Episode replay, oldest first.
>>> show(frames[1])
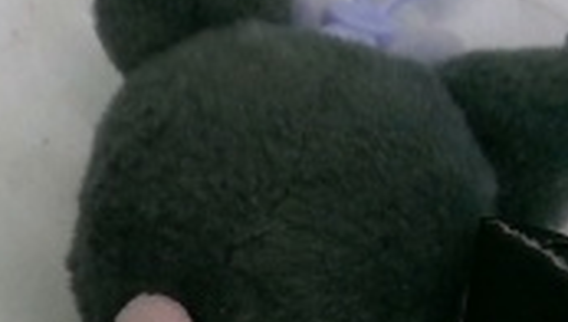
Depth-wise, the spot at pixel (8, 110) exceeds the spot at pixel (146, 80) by 52 millimetres.
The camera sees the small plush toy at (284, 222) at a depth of 90 millimetres.
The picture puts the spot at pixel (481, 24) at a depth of 153 millimetres.
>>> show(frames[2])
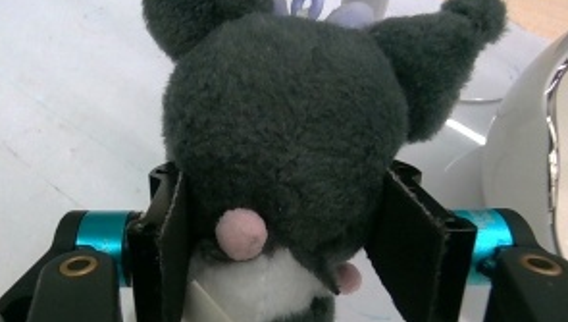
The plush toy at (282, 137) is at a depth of 78 millimetres.
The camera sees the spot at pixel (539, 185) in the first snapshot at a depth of 115 millimetres.
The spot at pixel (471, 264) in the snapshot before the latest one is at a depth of 90 millimetres.
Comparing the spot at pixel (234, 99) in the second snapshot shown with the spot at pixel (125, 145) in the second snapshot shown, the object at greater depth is the spot at pixel (125, 145) in the second snapshot shown.
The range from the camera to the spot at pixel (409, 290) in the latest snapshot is 83 millimetres.
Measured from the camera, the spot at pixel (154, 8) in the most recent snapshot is 89 millimetres away.
